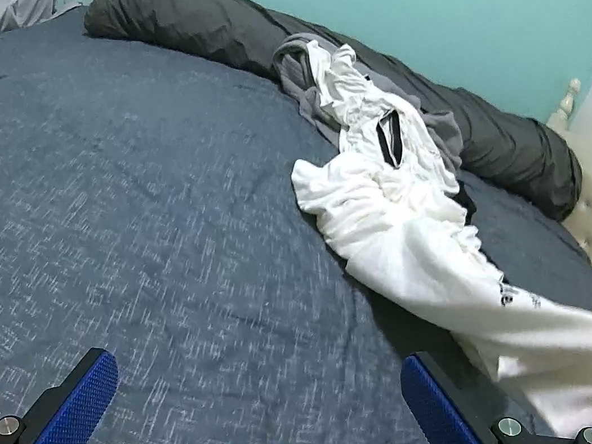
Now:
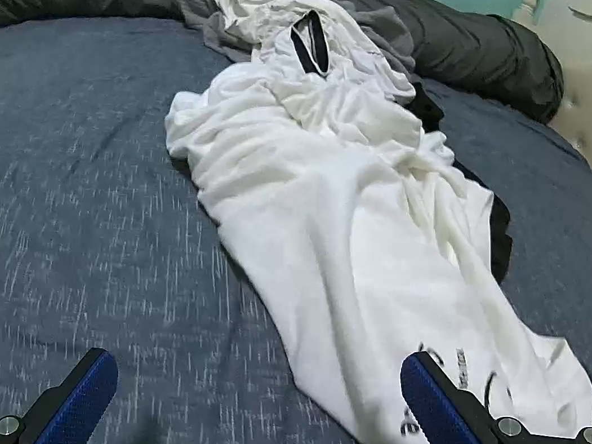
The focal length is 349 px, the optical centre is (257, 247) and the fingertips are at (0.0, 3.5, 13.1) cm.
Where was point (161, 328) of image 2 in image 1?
[312, 320]
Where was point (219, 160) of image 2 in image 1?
[346, 219]
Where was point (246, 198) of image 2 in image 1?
[365, 242]
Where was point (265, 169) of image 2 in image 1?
[376, 225]
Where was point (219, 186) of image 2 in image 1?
[346, 235]
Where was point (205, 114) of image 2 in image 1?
[334, 187]
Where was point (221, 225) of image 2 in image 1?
[348, 260]
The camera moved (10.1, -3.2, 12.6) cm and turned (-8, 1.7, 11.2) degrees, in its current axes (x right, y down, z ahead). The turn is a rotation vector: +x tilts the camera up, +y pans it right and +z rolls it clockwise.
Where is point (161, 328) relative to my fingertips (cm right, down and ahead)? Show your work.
Same point in image 1: (312, 320)
Lens distortion: small
With the camera's turn undone = (312, 320) rotated by (8, -1.7, -11.2) degrees = (309, 260)
Shift in x = 309 − 161 = 148 px
Pixels from centre = 309 − 257 = 52 px
Depth = (focal length × move right − pixels from centre × move ahead) ÷ shift = (349 × 10.1 − 52 × 12.6) ÷ 148 = (3524.9 − 655.2) ÷ 148 = 2869.7 ÷ 148 = 19.4 cm
Right of the camera ≈ -5.5 cm
Down from the camera ≈ 4.7 cm
From the fingertips = (right, down, depth) − fingertips = (-5.5, 4.7, 19.4) − (0.0, 3.5, 13.1) = (-5.5, 1.2, 6.3) cm
Between the fingers? no
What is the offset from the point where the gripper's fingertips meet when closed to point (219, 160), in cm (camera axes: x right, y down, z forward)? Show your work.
Same point in image 1: (346, 219)
Lens distortion: small
With the camera's turn undone = (346, 219) rotated by (8, -1.7, -11.2) degrees = (325, 154)
Shift in x = 325 − 219 = 106 px
Pixels from centre = 325 − 257 = 68 px
Depth = (focal length × move right − pixels from centre × move ahead) ÷ shift = (349 × 10.1 − 68 × 12.6) ÷ 106 = (3524.9 − 856.8) ÷ 106 = 2668.1 ÷ 106 = 25.2 cm
Right of the camera ≈ -2.8 cm
Down from the camera ≈ -6.4 cm
From the fingertips = (right, down, depth) − fingertips = (-2.8, -6.4, 25.2) − (0.0, 3.5, 13.1) = (-2.8, -9.9, 12.1) cm
Between the fingers? no
